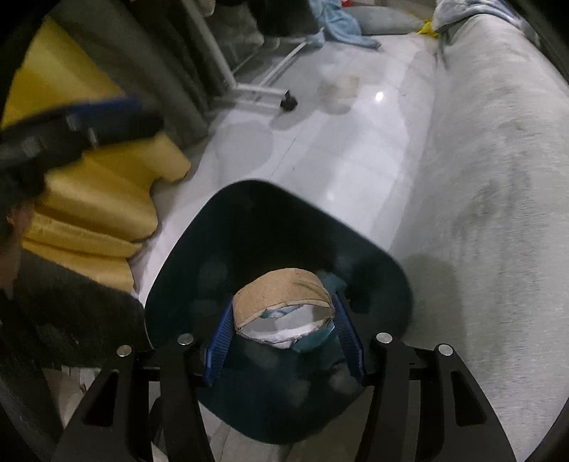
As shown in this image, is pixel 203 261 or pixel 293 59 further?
pixel 293 59

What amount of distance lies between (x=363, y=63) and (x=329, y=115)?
13.86 inches

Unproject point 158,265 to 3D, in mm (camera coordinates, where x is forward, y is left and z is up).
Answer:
(545, 354, -74)

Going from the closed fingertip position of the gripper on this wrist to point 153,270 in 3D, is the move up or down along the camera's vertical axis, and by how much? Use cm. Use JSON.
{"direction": "down", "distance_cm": 5.3}

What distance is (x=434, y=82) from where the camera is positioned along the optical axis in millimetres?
502

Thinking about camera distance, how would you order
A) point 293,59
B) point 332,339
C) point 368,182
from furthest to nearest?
point 293,59
point 368,182
point 332,339

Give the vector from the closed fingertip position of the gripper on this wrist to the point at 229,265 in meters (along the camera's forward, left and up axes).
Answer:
(0.163, 0.075, 0.001)

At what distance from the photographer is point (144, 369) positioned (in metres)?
0.059

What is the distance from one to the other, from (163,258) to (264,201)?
45.8 cm

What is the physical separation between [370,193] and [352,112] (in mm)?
264

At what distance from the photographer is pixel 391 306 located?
6.85 inches

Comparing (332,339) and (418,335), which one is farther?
(332,339)

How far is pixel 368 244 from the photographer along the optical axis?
17.0 centimetres

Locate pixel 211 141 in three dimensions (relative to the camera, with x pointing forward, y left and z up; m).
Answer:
(0.598, 0.222, 0.300)

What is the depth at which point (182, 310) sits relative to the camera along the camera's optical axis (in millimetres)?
246

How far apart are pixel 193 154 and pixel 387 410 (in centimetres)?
71.1

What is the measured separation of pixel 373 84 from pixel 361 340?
0.767 metres

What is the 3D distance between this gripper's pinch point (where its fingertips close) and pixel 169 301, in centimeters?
16.7

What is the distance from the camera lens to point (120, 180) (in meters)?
0.455

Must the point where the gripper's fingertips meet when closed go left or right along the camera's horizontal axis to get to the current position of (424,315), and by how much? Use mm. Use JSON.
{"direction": "right", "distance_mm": 100}

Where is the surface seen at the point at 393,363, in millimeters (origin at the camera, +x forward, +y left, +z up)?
(60, -38, -43)

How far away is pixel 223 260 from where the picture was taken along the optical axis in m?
0.279

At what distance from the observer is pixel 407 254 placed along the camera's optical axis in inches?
8.80

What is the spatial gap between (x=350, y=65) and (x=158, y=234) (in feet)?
2.842

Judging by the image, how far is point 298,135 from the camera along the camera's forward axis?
21.21 inches

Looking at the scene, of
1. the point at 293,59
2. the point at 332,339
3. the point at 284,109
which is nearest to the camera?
the point at 332,339

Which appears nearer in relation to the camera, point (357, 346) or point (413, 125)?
point (357, 346)
